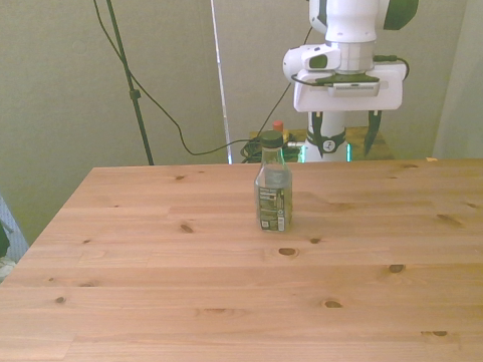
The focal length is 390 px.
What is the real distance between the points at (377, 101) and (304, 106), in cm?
13.0
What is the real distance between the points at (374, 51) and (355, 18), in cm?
6.9
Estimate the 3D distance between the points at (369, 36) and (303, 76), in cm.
12.4
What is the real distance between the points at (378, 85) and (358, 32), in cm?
10.6
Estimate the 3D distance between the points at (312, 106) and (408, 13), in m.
0.232
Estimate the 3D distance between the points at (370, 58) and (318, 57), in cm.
8.6
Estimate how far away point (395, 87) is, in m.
0.701
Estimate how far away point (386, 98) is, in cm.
71.1
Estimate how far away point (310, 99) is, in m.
0.716
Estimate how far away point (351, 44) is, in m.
0.645
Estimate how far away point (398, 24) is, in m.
0.716
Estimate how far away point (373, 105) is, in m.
0.718
